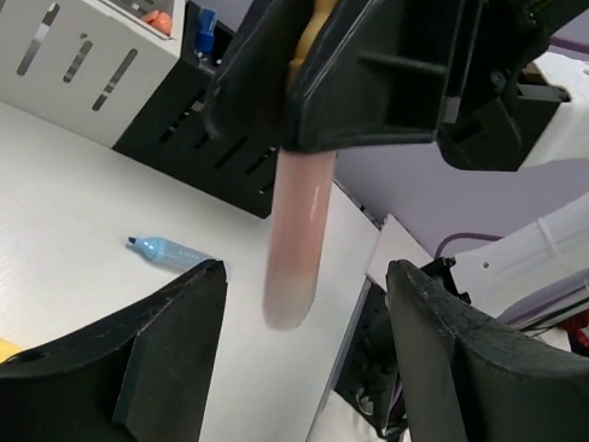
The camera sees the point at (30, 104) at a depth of 16.6 inches.
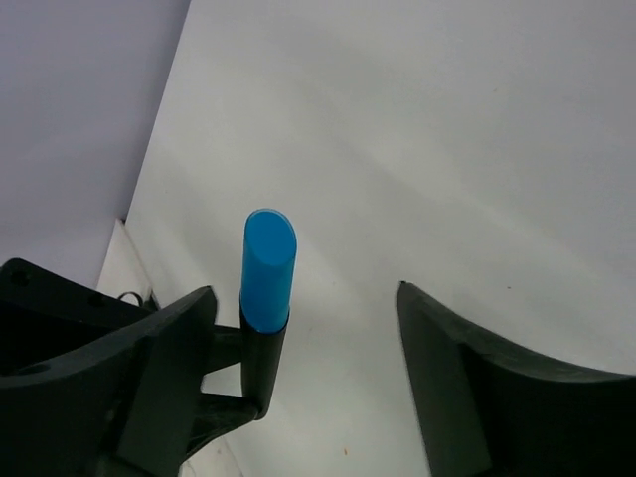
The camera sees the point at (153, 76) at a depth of 22.3 inches.
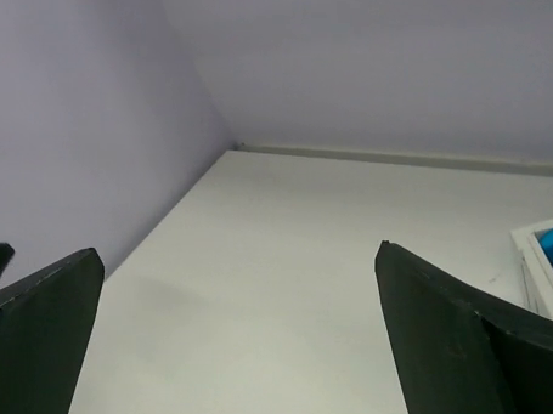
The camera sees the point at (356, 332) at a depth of 23.8 inches.
